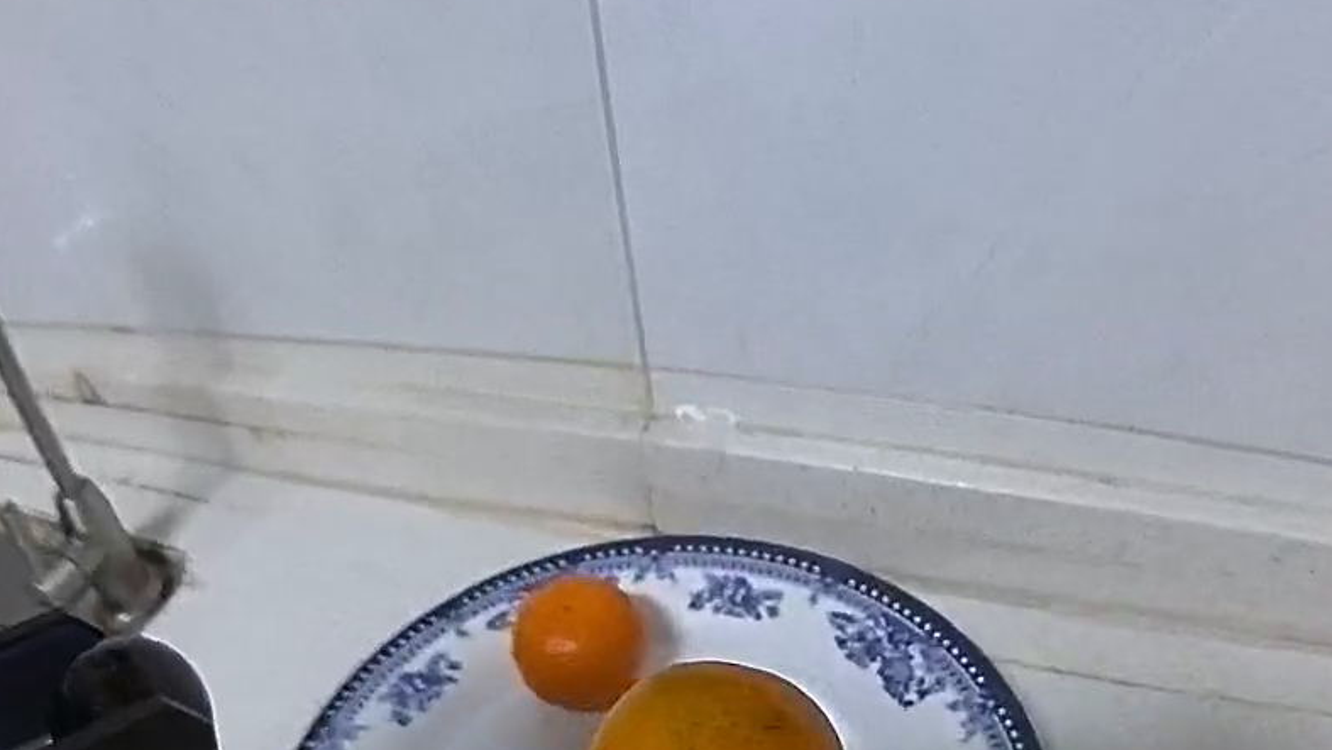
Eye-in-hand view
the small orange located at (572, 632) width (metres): 0.039
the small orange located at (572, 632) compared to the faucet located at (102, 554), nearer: small orange
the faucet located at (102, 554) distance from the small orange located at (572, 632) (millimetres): 224
